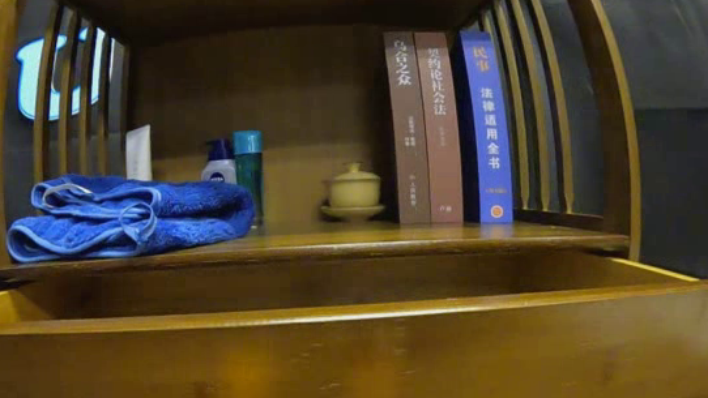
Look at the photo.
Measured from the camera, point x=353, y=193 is 53.3 centimetres away.
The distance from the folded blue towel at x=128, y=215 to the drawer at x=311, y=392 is 23.1 centimetres.
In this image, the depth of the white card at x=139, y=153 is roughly 51.6 centimetres.
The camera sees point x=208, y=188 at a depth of 36.6 centimetres.
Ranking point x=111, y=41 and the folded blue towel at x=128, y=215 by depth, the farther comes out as point x=111, y=41.
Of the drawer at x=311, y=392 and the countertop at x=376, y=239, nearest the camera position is the drawer.
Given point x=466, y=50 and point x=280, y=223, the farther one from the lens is point x=280, y=223.
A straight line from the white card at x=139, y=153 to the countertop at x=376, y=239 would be 37.9 centimetres long.
